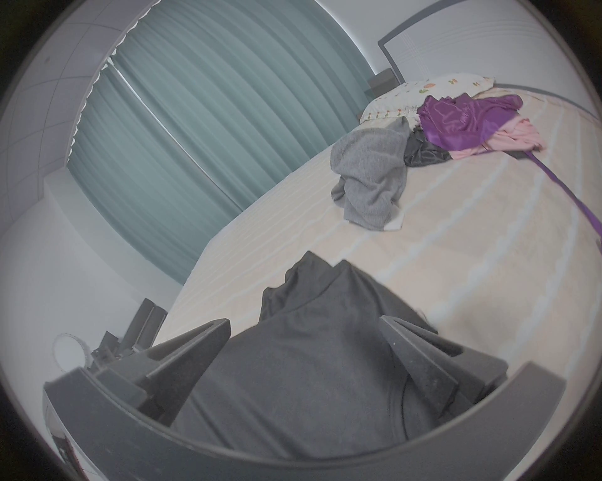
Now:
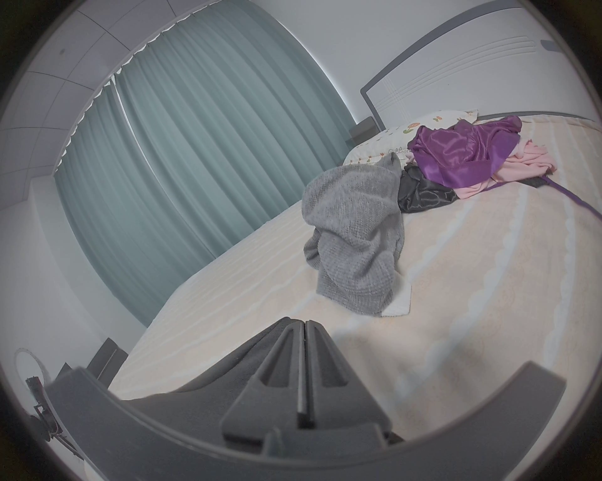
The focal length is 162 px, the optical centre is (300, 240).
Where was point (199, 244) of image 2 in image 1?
[224, 200]
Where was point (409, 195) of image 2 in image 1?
[413, 153]
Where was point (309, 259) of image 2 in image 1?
[336, 200]
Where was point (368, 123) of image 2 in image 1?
[387, 75]
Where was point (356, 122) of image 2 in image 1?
[375, 73]
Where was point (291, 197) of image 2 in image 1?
[310, 148]
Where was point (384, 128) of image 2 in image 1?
[403, 81]
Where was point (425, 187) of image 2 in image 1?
[426, 148]
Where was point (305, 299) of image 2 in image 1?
[335, 225]
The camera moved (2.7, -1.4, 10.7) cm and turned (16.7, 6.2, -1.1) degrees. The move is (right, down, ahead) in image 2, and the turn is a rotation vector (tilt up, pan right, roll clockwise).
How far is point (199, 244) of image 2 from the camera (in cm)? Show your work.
Match in image 1: (224, 200)
Lens distortion: too large to triangulate
Depth by eye ≈ 132.8 cm
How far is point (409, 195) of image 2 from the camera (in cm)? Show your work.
Match in image 1: (413, 153)
Lens distortion: too large to triangulate
Depth by eye ≈ 24.0 cm
